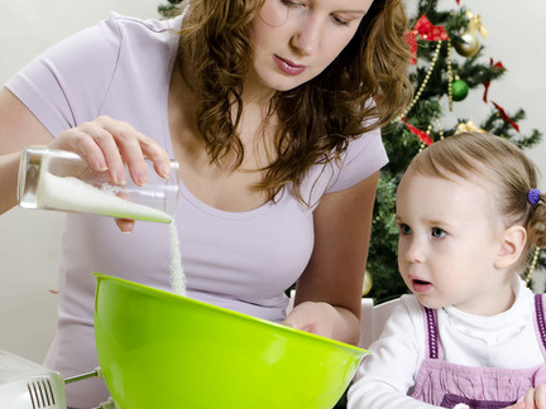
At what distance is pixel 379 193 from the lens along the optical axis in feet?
7.78

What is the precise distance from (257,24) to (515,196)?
1.55 feet

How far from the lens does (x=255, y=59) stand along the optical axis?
4.32 ft

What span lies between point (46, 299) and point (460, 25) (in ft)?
5.68

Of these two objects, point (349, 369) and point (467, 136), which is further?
point (467, 136)

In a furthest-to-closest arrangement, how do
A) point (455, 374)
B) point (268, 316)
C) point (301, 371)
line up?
point (268, 316), point (455, 374), point (301, 371)

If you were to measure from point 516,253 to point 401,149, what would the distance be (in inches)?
43.2

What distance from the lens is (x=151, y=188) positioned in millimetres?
946

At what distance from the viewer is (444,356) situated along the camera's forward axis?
1298 millimetres

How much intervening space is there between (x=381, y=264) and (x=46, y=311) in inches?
53.1

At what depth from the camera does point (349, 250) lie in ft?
5.14

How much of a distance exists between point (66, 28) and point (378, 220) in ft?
4.78

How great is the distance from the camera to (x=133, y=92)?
4.54 ft

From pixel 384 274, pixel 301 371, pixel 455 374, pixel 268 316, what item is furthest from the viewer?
pixel 384 274

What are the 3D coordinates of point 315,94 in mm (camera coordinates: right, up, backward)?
(73, 190, -1515)

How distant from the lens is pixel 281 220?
1.46 meters

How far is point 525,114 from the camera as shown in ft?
9.64

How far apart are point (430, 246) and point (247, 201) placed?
32 centimetres

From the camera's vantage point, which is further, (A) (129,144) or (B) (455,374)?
(B) (455,374)

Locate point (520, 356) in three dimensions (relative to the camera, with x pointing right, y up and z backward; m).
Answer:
(0.36, -0.22, -1.27)

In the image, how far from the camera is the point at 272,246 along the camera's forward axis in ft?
4.71

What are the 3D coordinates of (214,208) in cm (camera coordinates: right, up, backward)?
(-9, -1, -140)
